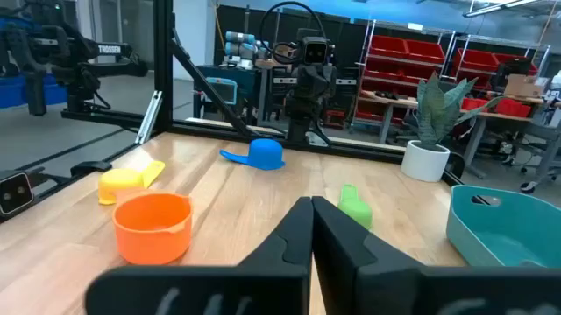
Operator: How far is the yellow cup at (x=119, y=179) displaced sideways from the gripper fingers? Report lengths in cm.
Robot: 25 cm to the left
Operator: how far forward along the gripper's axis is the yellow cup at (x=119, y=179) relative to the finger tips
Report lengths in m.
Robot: 0.28 m
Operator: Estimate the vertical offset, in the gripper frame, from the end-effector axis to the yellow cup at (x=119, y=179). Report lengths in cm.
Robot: 12 cm down
